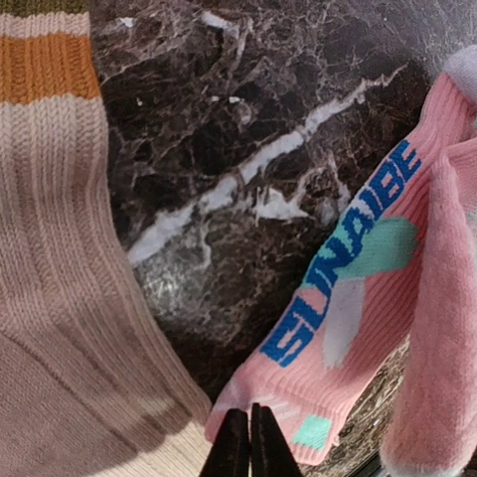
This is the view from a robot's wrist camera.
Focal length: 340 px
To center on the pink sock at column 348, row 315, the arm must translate right.
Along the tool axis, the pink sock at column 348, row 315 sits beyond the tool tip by 28 mm.
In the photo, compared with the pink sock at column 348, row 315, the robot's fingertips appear lower.
